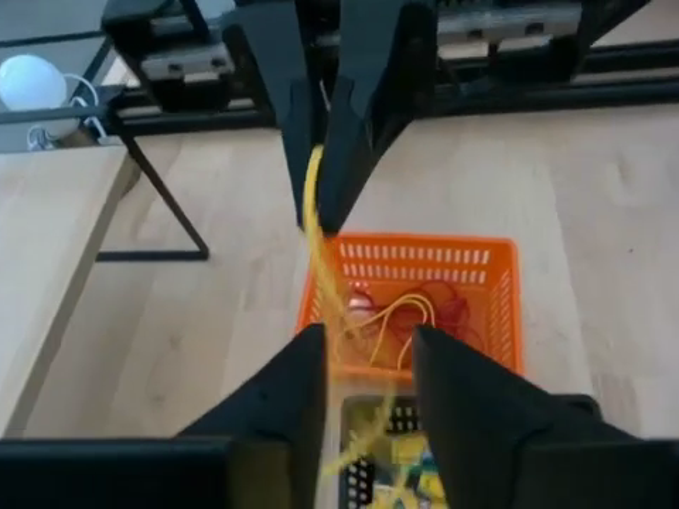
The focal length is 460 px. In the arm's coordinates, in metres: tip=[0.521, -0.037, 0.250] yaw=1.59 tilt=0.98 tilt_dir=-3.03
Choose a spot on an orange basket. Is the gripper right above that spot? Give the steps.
Orange basket: pixel (388, 262)
Spot straight below the gripper: (395, 495)
Gap right in the picture ≈ 0.009 m
Gap up in the picture ≈ 0.172 m
Picture right, in the arm's axes = (cos(yaw), sin(yaw)) = (cos(1.59), sin(1.59)) = (-0.019, 1.000)
Picture up, in the arm's axes = (-sin(yaw), cos(yaw)) = (-1.000, -0.019)
Move = gap right × picture right + gap up × picture up = 0.009 × (-0.019, 1.000) + 0.172 × (-1.000, -0.019) = (-0.172, 0.006) m
Target = tip + move = (0.521, -0.037) + (-0.172, 0.006) = (0.349, -0.031) m
Distance to move = √((-0.172)² + 0.006²) = 0.172 m
Lined up (within 0.02 m)? 0.172 ≥ 0.02, so no
